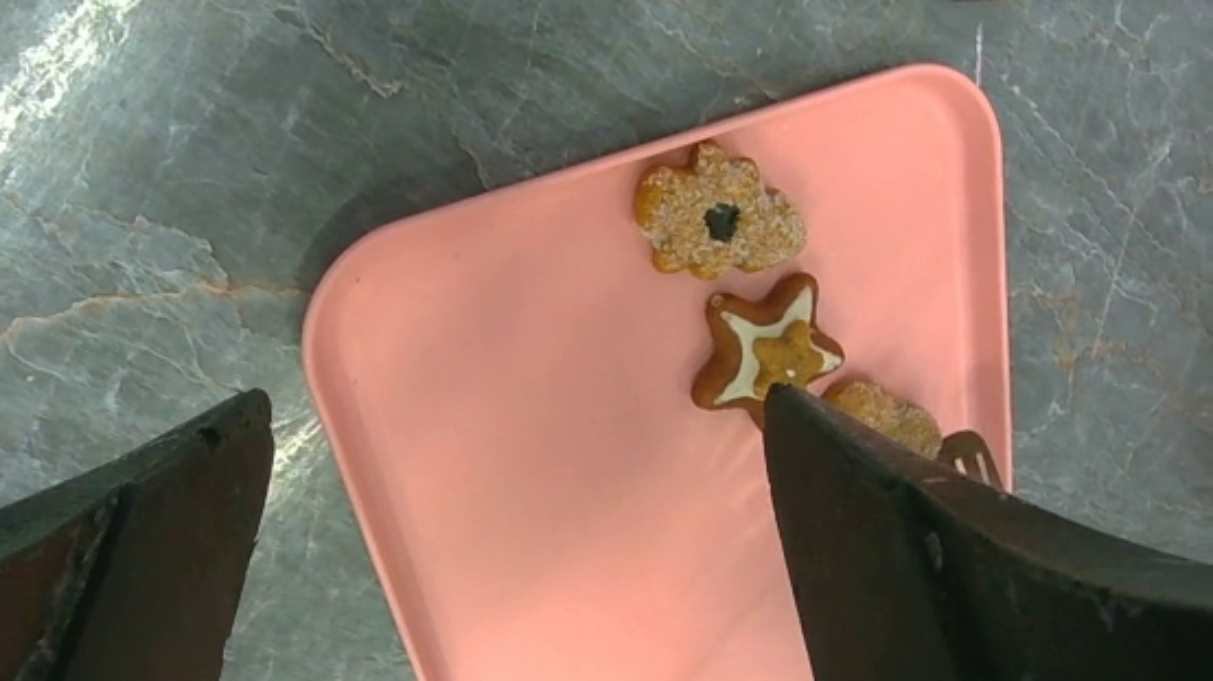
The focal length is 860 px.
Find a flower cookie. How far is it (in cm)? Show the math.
Location: (710, 215)
Endpoints: (653, 246), (769, 189)
Size in pixels = √((769 − 653)² + (246 − 189)²) = 129 px
Actual size ≈ 3.7 cm
Depth = focal length × actual size / size in pixels = 860 × 3.7 / 129 = 24.7 cm
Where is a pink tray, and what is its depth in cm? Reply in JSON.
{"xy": [568, 526], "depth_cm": 26.9}
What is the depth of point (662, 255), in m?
0.244
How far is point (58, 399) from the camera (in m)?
0.214
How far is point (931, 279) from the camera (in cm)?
28.6
